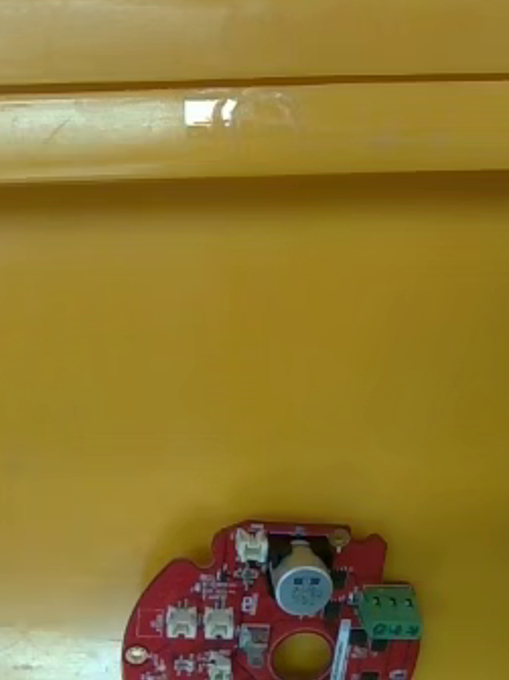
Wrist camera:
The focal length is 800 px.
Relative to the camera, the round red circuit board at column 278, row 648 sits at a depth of 9.3 inches.
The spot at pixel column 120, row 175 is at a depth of 5.8 inches.
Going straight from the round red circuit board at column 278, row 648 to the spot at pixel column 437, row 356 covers 4.0 inches.
